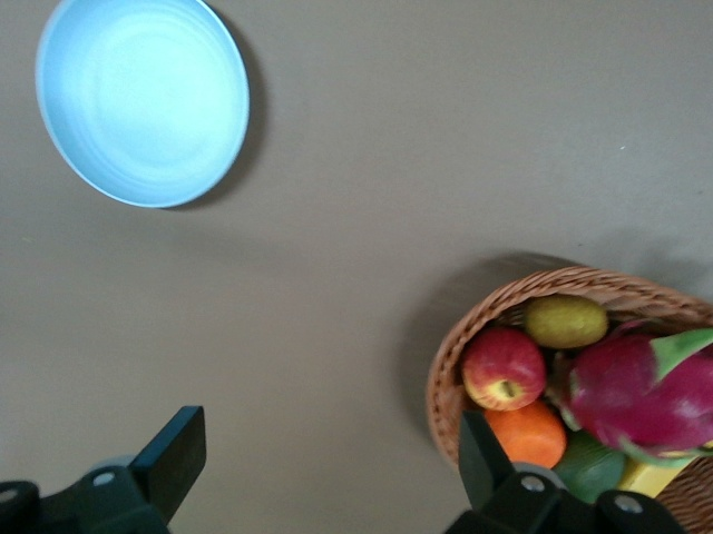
Would a small pan to the left move the blue plate at (143, 100) closer to the edge of the picture?
no
Which way must the camera pan, left or right, for the apple to leave the frame without ever passing the middle?
left
